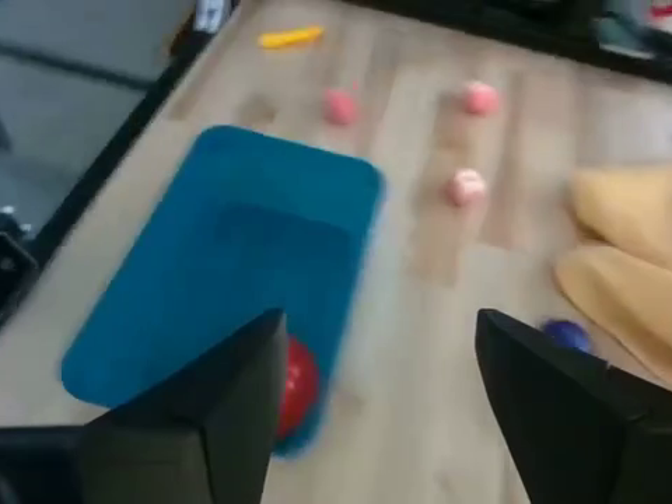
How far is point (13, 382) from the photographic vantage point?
27.3 centimetres

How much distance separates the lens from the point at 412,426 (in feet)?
0.91

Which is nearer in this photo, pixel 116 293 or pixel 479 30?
pixel 116 293

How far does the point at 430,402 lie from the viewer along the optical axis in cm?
28.7

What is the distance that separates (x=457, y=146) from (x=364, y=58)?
0.455 ft

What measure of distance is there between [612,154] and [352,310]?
30.0 centimetres

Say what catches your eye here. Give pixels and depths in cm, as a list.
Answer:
- orange toy carrot (289,39): 45.6 cm
- tomato (297,384): 23.3 cm
- container (234,266): 32.1 cm

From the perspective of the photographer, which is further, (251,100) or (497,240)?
(251,100)

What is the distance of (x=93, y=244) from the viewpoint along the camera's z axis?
0.32 meters

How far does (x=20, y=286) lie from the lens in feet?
0.95

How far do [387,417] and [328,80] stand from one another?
12.24 inches

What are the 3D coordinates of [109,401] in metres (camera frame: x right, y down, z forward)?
(-0.114, 0.075, 0.232)

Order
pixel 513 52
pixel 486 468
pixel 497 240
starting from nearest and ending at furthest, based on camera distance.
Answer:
pixel 486 468, pixel 497 240, pixel 513 52

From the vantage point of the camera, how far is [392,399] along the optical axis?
286mm

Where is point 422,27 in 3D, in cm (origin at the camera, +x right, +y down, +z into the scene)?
(9.5, -24.7, 49.6)

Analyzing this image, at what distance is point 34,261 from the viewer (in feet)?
0.97

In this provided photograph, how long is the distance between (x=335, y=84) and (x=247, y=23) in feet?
0.41

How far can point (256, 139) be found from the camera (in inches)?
11.86
